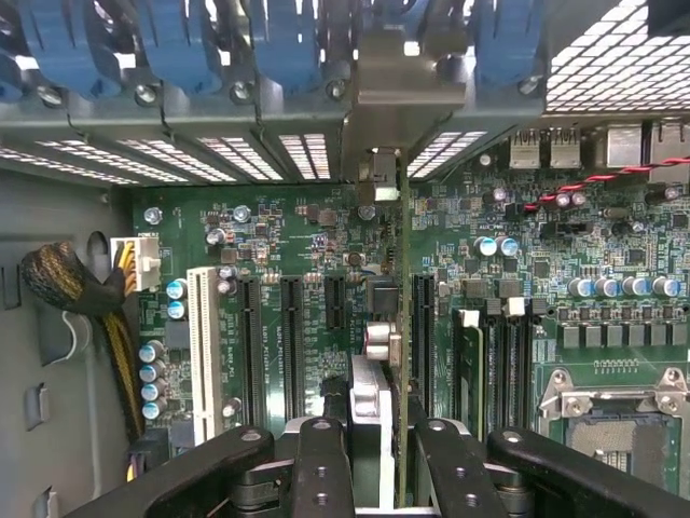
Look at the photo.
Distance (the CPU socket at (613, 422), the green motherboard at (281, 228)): 18.7 centimetres.
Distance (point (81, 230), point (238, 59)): 12.3 centimetres.
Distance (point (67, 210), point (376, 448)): 14.5 centimetres.
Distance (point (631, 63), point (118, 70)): 13.1 centimetres.
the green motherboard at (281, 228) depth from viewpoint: 20.1 centimetres.
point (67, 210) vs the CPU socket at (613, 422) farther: The CPU socket at (613, 422).
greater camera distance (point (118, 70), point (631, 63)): Point (631, 63).
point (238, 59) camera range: 8.8 centimetres.
